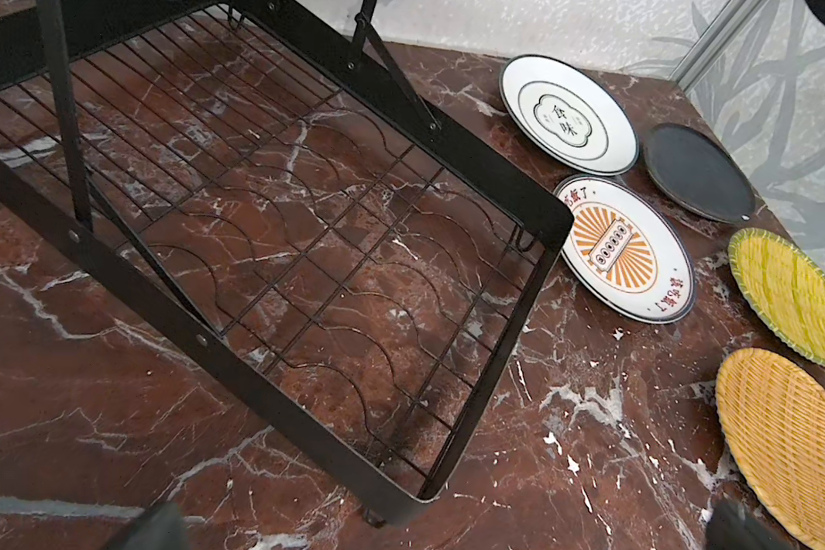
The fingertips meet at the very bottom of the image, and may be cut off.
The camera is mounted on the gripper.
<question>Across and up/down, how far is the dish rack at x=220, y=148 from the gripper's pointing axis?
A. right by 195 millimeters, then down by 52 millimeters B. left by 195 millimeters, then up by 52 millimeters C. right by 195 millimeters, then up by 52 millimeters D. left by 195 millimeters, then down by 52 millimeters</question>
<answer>D. left by 195 millimeters, then down by 52 millimeters</answer>
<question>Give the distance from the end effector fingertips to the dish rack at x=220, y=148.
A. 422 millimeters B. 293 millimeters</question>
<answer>A. 422 millimeters</answer>
